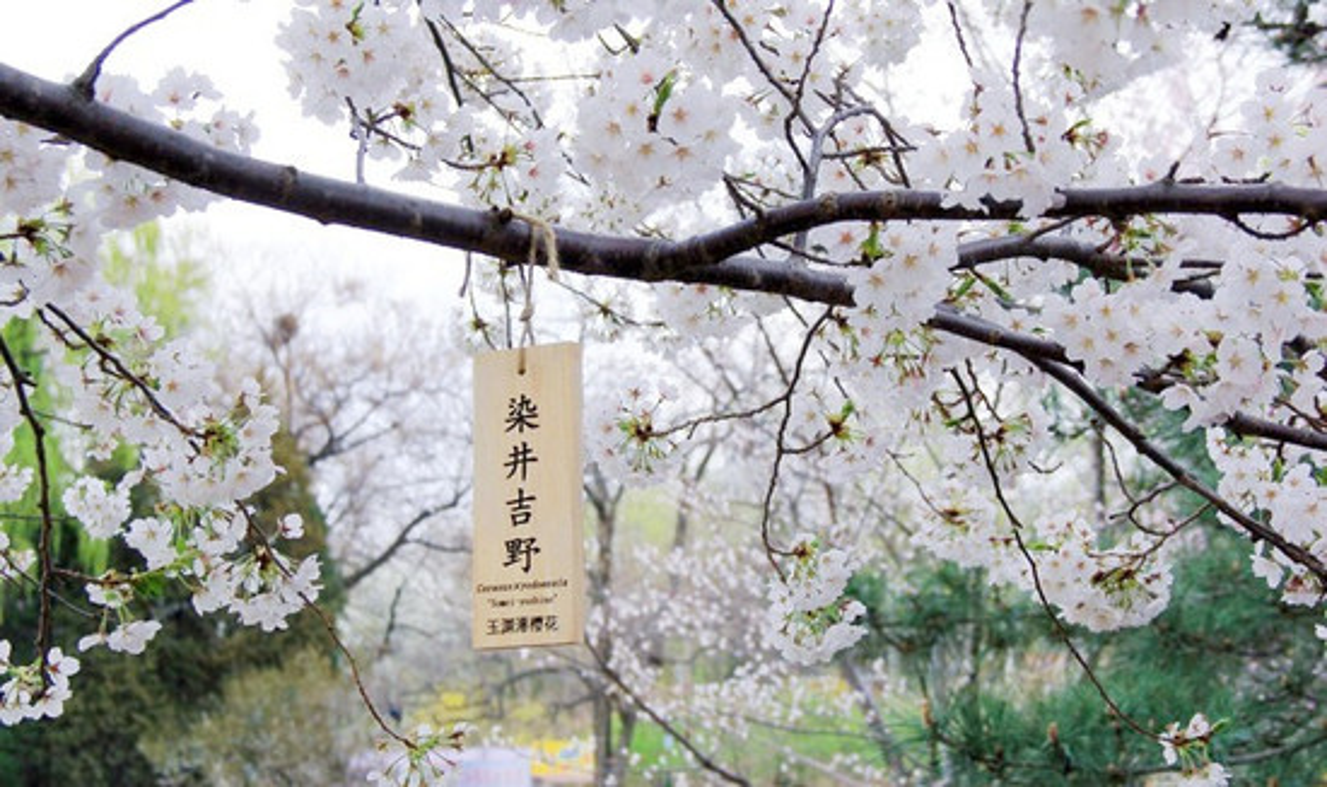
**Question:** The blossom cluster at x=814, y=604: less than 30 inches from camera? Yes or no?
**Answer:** no

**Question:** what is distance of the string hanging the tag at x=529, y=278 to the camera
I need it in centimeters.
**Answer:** 104.2 centimeters

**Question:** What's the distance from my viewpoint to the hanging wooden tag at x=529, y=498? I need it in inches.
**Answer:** 44.0 inches

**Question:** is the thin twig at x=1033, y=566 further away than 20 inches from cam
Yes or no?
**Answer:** yes

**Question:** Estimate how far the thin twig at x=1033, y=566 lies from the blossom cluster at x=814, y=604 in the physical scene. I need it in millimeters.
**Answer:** 180 millimeters

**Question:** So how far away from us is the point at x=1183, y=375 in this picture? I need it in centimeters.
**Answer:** 115.1 centimeters

